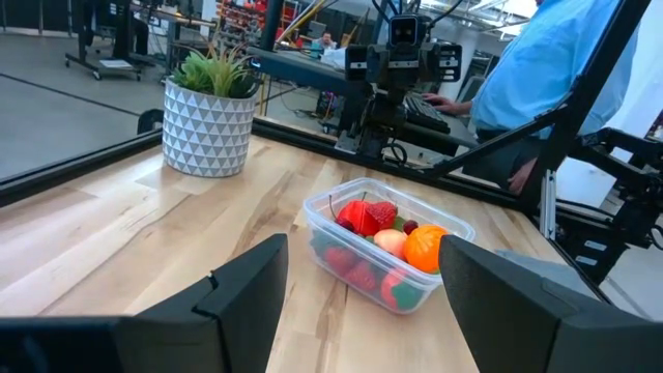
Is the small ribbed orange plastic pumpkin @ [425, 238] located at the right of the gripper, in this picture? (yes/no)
yes
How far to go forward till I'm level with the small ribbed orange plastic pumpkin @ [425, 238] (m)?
around 0.213 meters
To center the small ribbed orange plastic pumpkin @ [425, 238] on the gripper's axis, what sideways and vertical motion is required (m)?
right by 0.083 meters, down by 0.111 meters
